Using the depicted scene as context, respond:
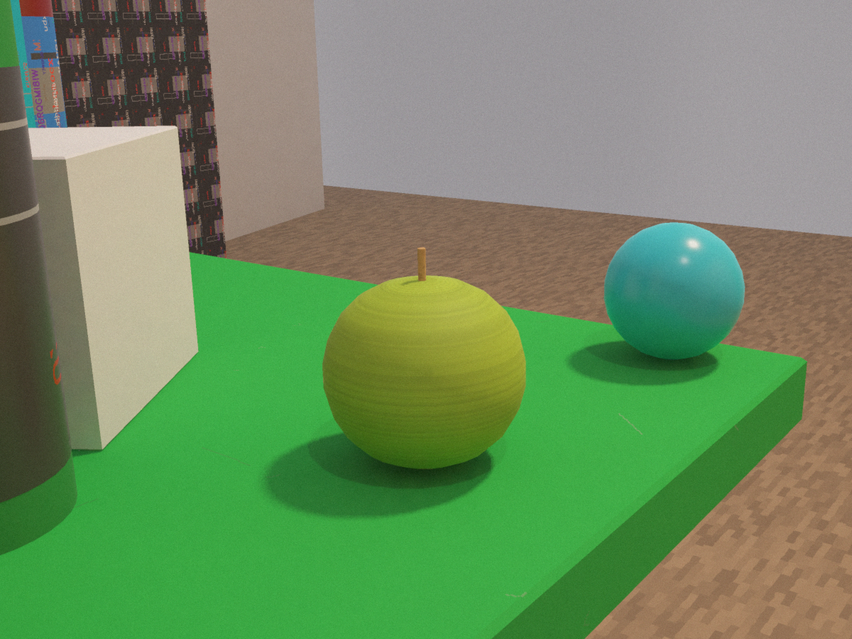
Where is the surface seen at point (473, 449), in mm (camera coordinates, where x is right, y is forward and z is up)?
(14, 294, -39)

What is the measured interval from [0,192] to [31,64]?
16.23 inches

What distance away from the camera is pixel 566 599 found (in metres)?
0.255

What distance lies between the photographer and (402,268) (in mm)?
3945

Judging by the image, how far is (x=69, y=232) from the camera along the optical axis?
0.308 meters

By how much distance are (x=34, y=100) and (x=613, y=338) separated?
0.409 metres

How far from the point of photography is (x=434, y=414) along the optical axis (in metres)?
0.280

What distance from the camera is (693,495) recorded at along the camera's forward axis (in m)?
0.321

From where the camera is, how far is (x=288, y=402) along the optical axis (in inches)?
14.53

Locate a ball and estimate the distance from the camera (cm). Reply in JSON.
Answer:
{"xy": [674, 290], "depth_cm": 37.6}

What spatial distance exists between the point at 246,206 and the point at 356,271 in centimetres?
103.6

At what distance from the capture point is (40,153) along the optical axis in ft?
1.026

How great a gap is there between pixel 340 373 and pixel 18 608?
0.106 meters

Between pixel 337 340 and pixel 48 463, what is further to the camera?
pixel 337 340

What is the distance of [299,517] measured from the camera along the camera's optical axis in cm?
28.0

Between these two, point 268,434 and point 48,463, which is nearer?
point 48,463

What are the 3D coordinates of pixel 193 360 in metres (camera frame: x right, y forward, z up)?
(-0.101, 0.421, -0.018)

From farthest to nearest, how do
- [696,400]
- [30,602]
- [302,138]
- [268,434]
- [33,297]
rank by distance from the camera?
[302,138] → [696,400] → [268,434] → [33,297] → [30,602]
